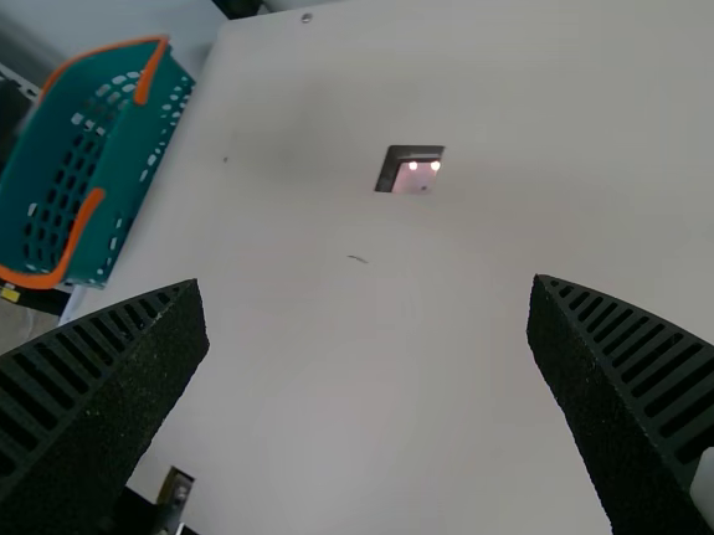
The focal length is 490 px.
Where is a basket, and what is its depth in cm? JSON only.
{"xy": [138, 174], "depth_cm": 64.5}
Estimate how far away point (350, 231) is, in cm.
47.2
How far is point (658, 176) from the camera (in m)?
0.35
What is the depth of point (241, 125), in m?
0.61
